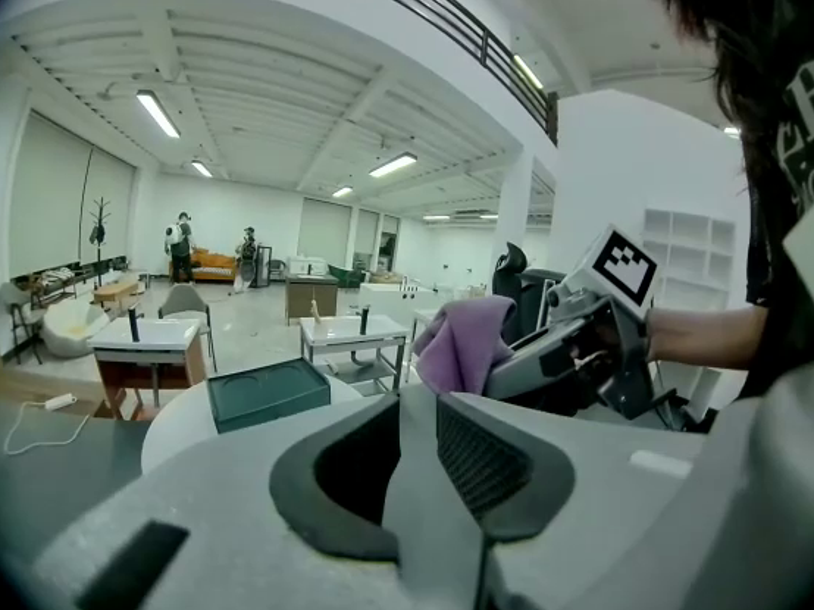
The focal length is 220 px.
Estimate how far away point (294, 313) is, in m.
3.080
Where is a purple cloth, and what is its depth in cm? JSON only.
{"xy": [457, 350], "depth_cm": 17.2}
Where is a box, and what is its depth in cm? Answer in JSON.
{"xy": [254, 397], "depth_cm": 35.0}
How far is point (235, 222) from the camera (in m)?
4.231
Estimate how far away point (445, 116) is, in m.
2.132
